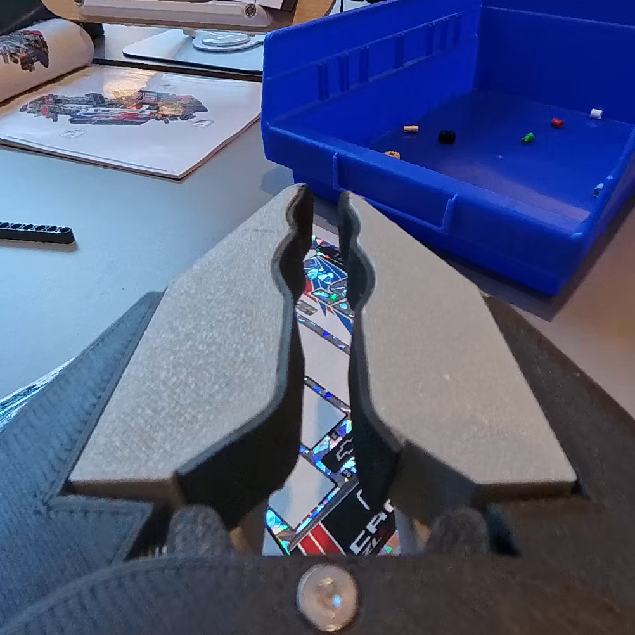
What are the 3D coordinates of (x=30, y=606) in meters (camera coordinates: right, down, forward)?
(-0.029, 0.029, 0.057)

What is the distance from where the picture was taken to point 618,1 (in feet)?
1.231

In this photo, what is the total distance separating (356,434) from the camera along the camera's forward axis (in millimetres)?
83

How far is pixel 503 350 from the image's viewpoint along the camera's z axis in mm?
85

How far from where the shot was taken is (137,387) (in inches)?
3.11

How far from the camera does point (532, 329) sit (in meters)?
0.089

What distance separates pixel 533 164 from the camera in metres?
0.367

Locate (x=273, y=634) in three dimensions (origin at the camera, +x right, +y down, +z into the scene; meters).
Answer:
(-0.004, 0.028, 0.052)

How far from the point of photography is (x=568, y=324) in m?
0.250

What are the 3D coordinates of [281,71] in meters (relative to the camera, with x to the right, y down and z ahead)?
(-0.022, -0.157, 0.303)

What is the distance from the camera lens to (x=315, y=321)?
0.842ft

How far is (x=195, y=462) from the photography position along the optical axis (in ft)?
0.228
